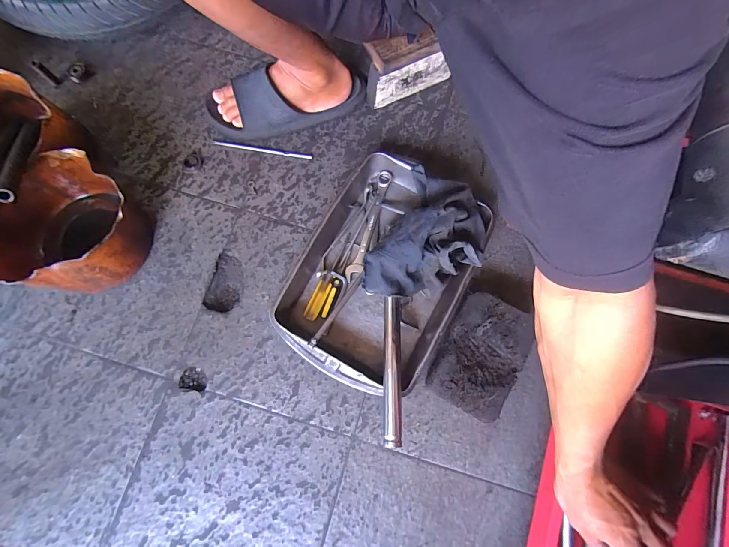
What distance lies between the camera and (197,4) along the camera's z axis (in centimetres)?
34.2

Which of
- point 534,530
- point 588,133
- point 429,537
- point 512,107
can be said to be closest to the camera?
point 588,133

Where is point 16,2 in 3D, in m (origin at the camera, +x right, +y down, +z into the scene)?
(-0.588, -0.458, 0.569)

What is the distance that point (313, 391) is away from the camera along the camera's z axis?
0.53 m

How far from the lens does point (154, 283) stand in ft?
1.82

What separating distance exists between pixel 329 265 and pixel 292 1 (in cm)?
34.8

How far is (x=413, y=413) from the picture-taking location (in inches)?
20.55

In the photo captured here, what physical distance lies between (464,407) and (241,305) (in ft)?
1.24

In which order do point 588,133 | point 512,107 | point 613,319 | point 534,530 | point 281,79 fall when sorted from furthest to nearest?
point 281,79 → point 534,530 → point 613,319 → point 512,107 → point 588,133

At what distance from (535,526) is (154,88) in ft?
3.03

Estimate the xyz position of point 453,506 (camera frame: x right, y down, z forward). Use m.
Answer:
(0.131, 0.343, 0.497)

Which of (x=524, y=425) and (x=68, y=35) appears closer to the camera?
(x=524, y=425)

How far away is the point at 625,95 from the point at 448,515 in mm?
550

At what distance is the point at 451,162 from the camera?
61.4 cm

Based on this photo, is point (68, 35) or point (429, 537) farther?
point (68, 35)

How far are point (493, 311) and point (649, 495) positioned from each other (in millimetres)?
268

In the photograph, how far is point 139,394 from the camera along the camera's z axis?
51.7cm

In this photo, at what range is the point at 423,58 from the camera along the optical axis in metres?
0.56

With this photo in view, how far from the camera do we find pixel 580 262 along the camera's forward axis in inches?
9.28

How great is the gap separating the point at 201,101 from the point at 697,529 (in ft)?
3.25

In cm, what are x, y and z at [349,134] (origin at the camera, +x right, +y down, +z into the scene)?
(-2.7, -25.7, 62.1)

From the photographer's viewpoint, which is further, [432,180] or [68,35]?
[68,35]

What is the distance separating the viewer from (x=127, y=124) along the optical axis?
61.2 cm
